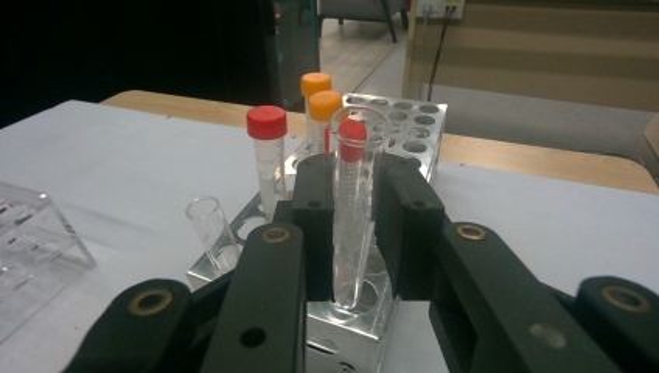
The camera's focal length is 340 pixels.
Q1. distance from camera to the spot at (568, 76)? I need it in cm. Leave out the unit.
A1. 125.3

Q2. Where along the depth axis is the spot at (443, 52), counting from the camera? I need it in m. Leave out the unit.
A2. 1.370

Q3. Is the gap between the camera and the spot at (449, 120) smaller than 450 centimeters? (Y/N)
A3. Y

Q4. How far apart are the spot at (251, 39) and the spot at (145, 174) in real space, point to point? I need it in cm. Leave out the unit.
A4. 119.9

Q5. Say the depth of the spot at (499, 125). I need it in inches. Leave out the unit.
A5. 75.0

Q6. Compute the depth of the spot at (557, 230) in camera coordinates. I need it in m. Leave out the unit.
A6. 0.288

